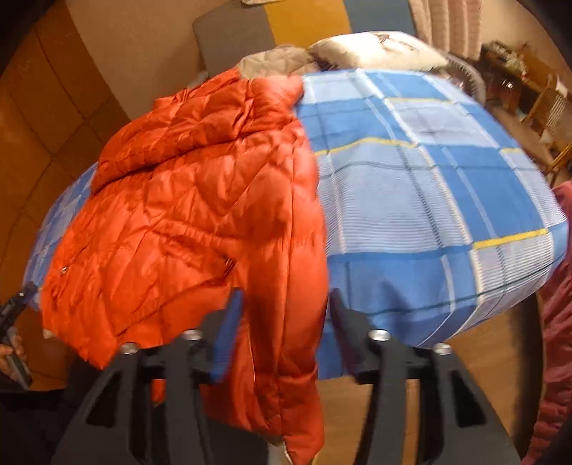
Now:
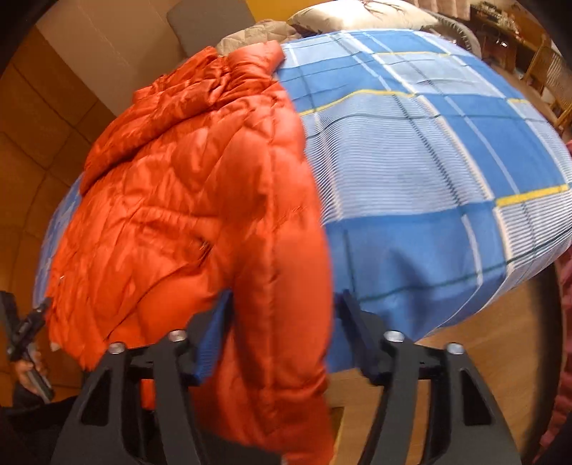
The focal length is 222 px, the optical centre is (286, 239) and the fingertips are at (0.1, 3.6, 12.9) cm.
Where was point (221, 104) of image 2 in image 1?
[245, 134]
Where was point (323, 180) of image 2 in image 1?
[331, 217]
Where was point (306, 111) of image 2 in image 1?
[320, 151]
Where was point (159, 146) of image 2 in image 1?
[182, 164]
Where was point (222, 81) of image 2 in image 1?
[245, 108]
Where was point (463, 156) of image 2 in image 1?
[450, 205]
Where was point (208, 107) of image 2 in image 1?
[233, 138]
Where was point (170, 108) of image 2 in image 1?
[196, 132]
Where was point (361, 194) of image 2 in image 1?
[361, 233]
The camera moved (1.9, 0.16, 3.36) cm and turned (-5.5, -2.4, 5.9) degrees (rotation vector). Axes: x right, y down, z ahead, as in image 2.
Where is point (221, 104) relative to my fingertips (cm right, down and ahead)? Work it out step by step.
Same point in image 1: (245, 134)
Lens distortion: too large to triangulate
Depth by eye ≈ 20.5 cm
Right of the camera ≈ -7.2 cm
Down from the camera ≈ -14.8 cm
From the fingertips = (right, down, depth) − fingertips = (-7.2, -14.8, 20.5) − (0.1, 3.6, 12.9) = (-7.3, -18.4, 7.6) cm
Between the fingers? no
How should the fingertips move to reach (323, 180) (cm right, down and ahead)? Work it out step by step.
Same point in image 1: (331, 217)
Lens distortion: small
Corrected for the turn = (331, 217) rotated by (5.5, 2.4, -5.9) degrees = (338, 190)
Disparity in x = 338 − 323 = 15 px
Pixels from centre = 338 − 286 = 52 px
Depth = (focal length × move right − pixels from centre × move ahead) / disparity = (222 × 1.9 − 52 × 3.36) / 15 = (421.8 − 174.72) / 15 = 247.08 / 15 = 16.5 cm
Right of the camera = (x − centre x) × depth / focal length = (323 − 286) × 16.5 / 222 = 2.8 cm
Down from the camera = (y − centre y) × depth / focal length = (180 − 239) × 16.5 / 222 = -4.4 cm
From the fingertips = (right, down, depth) − fingertips = (2.8, -4.4, 16.5) − (0.1, 3.6, 12.9) = (2.7, -8.0, 3.6) cm
Between the fingers? no
